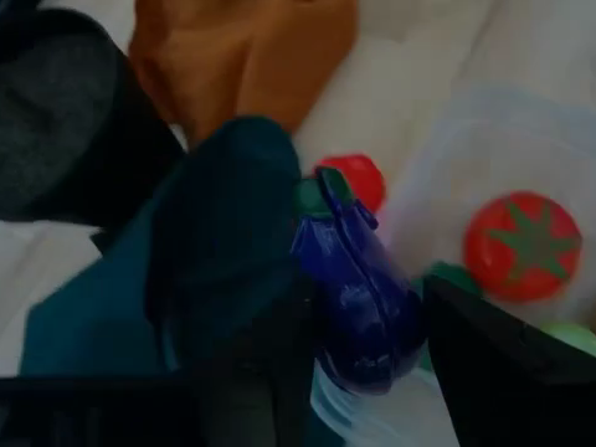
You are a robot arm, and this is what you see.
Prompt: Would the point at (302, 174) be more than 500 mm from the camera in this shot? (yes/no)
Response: No

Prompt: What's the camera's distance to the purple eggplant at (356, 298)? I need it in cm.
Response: 9.3 cm

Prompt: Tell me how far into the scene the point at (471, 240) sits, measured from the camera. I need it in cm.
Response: 18.5 cm

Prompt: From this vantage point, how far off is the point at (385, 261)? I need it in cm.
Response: 10.0 cm

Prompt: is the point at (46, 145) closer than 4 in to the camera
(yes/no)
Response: No

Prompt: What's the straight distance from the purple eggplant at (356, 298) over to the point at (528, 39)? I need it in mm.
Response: 250 mm

